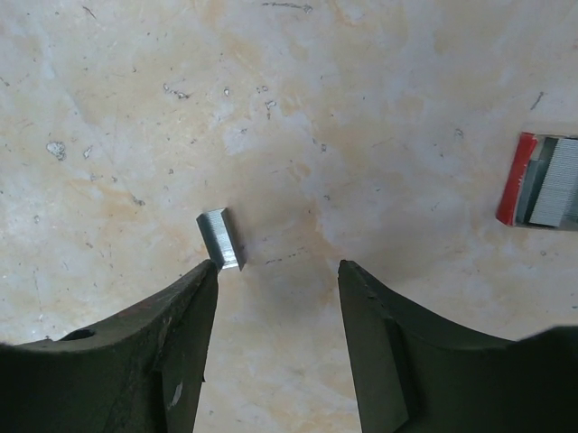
The photo places the point at (x=289, y=216) at a depth of 16.2 centimetres.
The point at (x=18, y=100) has a depth from the camera of 15.6 centimetres.
Between the point at (x=320, y=56) and the point at (x=447, y=314), the one that lies farther from the camera is the point at (x=447, y=314).
From the lens, the point at (x=230, y=56) is about 14.2 centimetres away.
Seen from the camera, the point at (x=249, y=358) lies at a depth of 19.1 centimetres.
The point at (x=276, y=306) lies at roughly 17.8 centimetres from the camera.
From the point at (x=249, y=358) to the point at (x=276, y=306) it is 3.7 centimetres.
